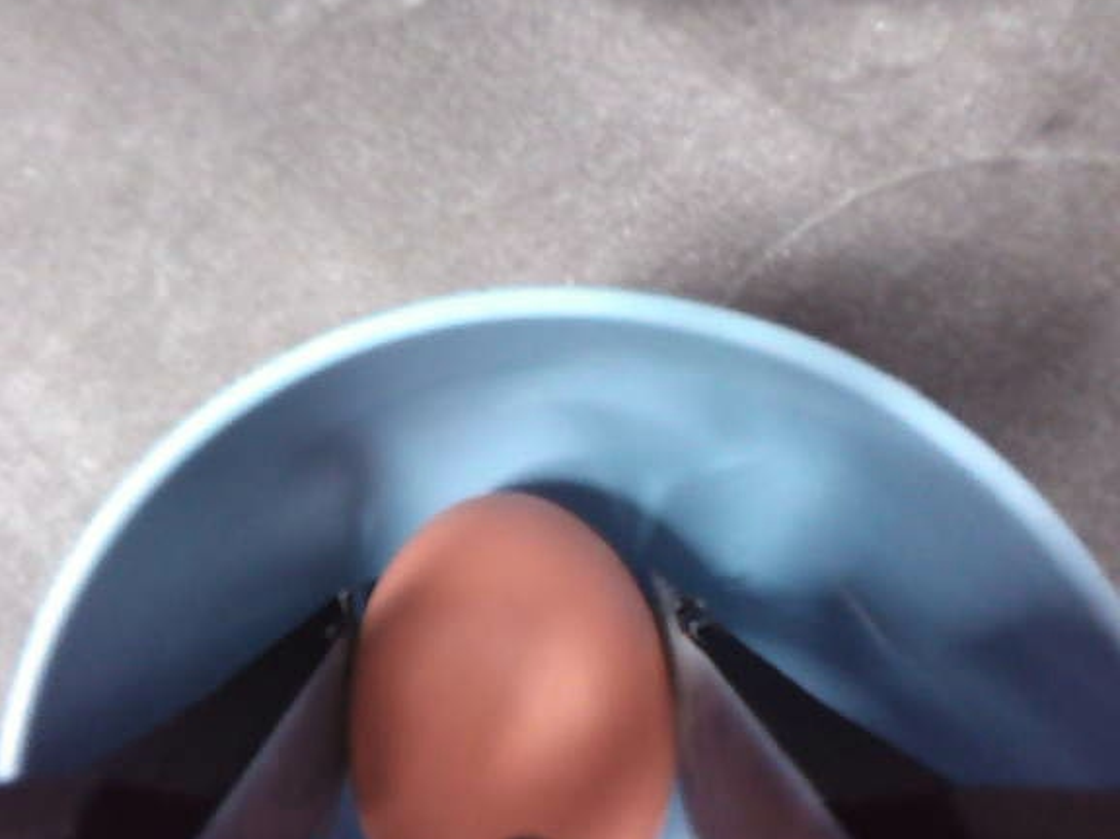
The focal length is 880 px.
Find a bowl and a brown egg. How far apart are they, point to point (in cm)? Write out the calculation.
Bowl: pixel (754, 466), depth ≈ 11.2 cm
Brown egg: pixel (511, 705), depth ≈ 10.4 cm
Gap in the image plane ≈ 4.2 cm
Depth gap = 11.2 − 10.4 = 0.8 cm
Total distance = √(gap in the image plane² + depth gap²) = √(4.2² + 0.8²) = 4.3 cm
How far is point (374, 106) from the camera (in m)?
0.15
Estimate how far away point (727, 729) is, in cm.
9.9
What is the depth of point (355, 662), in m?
0.12
